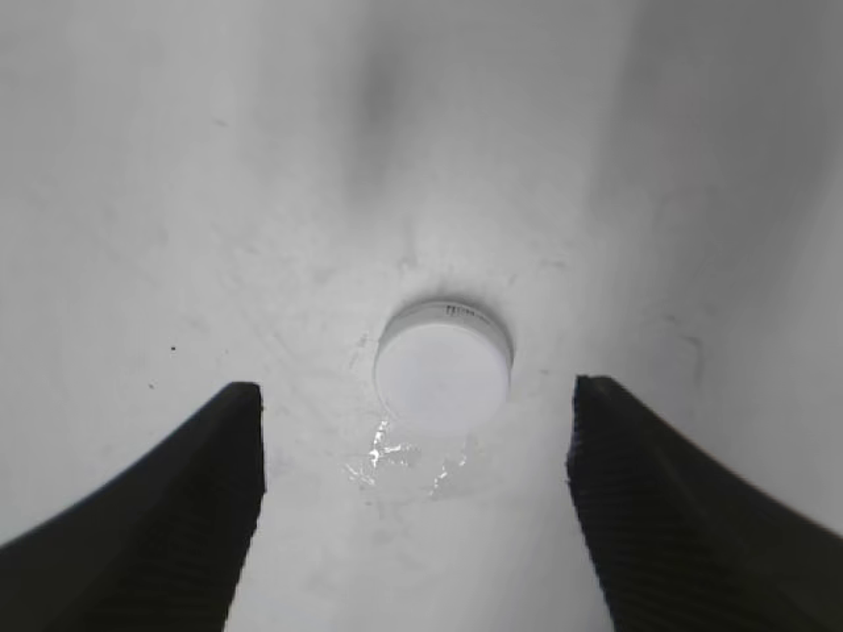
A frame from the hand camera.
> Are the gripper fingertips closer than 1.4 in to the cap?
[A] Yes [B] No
[B] No
